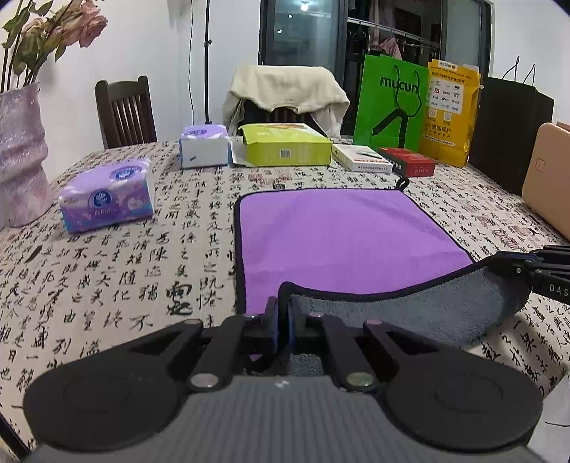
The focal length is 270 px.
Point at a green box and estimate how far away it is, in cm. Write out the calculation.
Position in the image: (270, 143)
Edge pixels: (245, 145), (332, 143)
Apparent size = sqrt((332 - 245)^2 + (145 - 143)^2) = 87 px
Actual size ≈ 17.0 cm
Distance from the camera = focal length * actual size / apparent size = 270 * 17.0 / 87 = 52.8 cm
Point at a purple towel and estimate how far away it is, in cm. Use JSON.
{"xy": [355, 242], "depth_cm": 29.9}
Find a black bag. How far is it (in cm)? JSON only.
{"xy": [493, 140], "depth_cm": 58.2}
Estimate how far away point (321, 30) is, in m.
1.632
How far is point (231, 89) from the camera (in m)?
1.184
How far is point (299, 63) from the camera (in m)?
1.793
